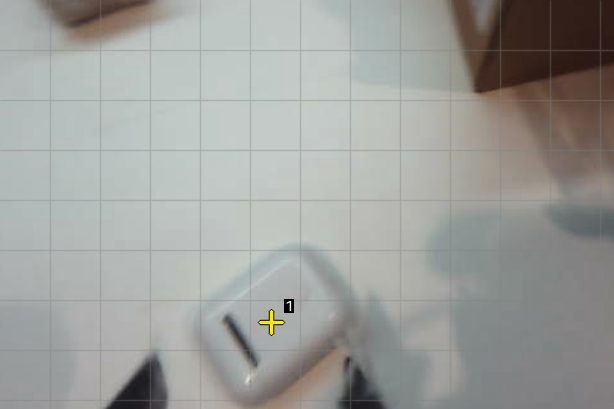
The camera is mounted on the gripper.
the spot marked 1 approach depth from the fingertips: 10 centimeters
